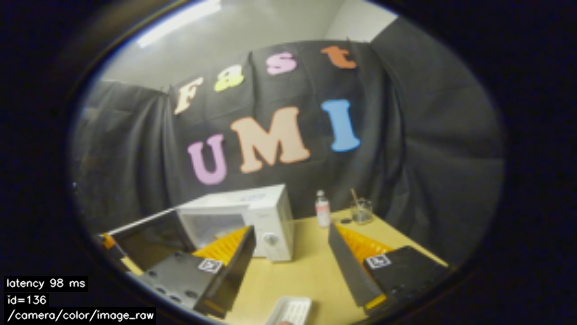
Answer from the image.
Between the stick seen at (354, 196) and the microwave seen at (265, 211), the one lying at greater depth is the stick.
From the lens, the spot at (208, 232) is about 0.522 meters away.
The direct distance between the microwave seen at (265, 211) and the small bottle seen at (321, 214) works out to 0.341 meters.
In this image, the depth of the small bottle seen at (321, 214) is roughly 0.618 meters.
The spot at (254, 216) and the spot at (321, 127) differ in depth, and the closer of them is the spot at (254, 216).
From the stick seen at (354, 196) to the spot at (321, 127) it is 0.416 meters.
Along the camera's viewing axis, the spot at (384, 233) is 0.411 meters out.
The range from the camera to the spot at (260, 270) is 0.342 meters.
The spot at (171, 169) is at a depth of 0.783 meters.
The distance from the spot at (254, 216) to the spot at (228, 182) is 0.451 meters.
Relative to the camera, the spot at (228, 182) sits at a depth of 0.750 meters.
